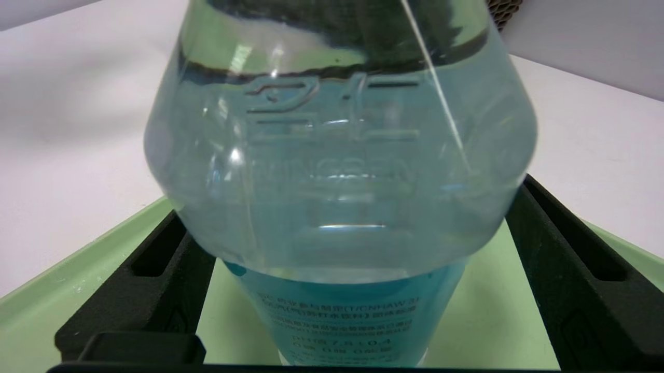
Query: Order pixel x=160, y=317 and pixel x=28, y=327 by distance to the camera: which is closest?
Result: pixel x=160, y=317
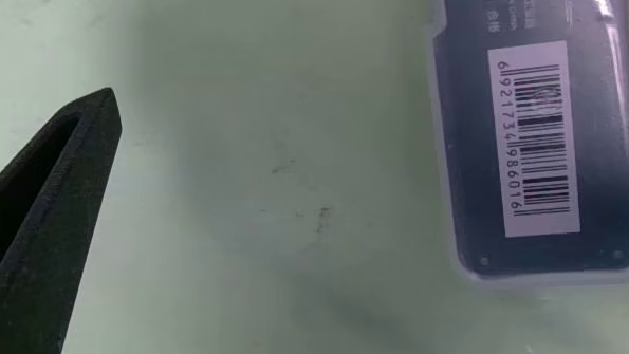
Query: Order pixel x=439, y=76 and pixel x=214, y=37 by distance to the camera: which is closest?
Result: pixel x=439, y=76
